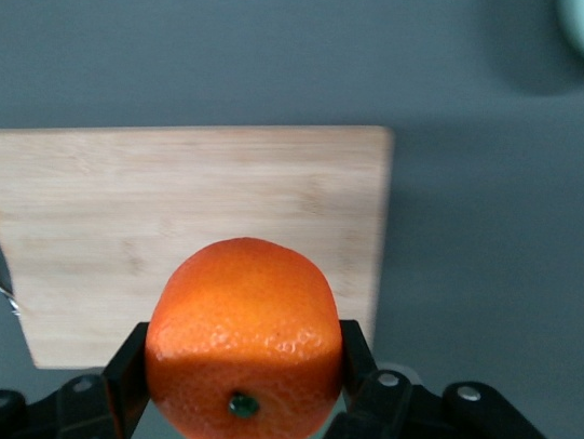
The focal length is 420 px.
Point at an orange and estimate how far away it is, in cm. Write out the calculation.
Position in the image: (244, 340)
Endpoints: (146, 345), (341, 345)
Size in pixels = 341 - 146 = 195 px
True size ≈ 6.2 cm
Depth = focal length × true size / size in pixels = 420 × 6.2 / 195 = 13.4 cm
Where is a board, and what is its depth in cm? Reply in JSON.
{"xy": [97, 210], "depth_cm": 34.6}
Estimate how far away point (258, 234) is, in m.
0.354
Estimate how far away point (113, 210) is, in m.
0.346
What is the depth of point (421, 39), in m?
0.308
